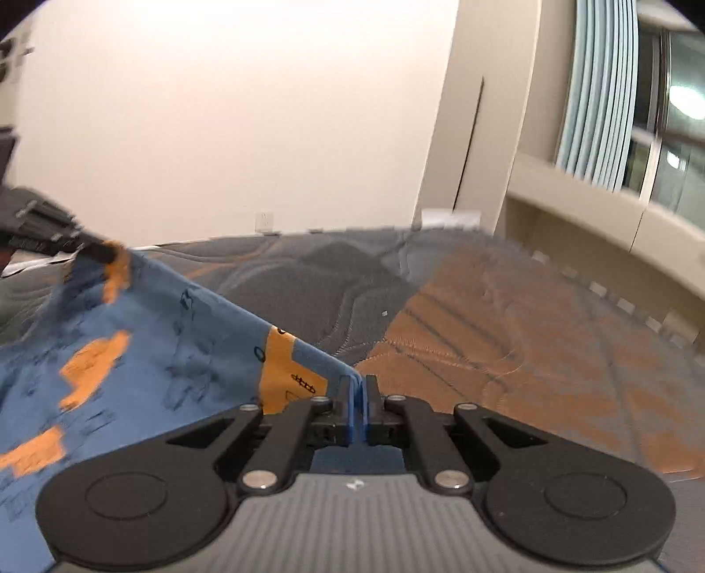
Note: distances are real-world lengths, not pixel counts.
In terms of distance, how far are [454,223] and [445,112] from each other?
2.980 feet

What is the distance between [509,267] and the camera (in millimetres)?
853

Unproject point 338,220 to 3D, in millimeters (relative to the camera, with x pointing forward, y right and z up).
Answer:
(1728, -93, 459)

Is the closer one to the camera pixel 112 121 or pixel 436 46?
pixel 112 121

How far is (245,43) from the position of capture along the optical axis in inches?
37.66

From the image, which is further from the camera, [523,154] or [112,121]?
[523,154]

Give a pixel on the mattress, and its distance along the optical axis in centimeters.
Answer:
(484, 331), 49.7 centimeters

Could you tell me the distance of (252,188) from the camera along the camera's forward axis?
135.7cm

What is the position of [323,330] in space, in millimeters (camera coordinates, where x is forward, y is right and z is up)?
(409, -40, -31)

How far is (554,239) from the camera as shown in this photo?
1.598m

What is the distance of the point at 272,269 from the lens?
53.3 centimetres

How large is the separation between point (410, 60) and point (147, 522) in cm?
198.0

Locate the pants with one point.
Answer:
(154, 344)

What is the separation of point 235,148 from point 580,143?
1.871 m

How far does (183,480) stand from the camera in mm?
52

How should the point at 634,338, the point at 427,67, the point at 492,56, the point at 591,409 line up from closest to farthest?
the point at 591,409
the point at 634,338
the point at 492,56
the point at 427,67

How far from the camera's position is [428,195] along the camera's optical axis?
1.817 metres

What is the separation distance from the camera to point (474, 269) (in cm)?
76.1

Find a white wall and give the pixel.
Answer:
(220, 132)

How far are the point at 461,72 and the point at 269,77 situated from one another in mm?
1072
